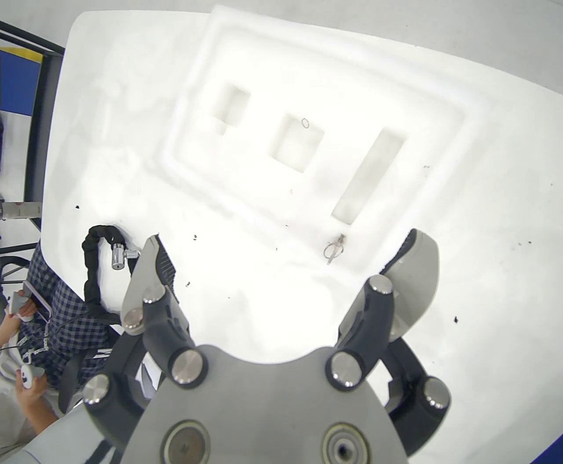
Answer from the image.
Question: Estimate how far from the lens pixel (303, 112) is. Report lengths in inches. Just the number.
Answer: 8.6

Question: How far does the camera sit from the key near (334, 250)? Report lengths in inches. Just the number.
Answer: 8.6

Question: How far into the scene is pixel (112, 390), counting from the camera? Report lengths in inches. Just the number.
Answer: 2.5

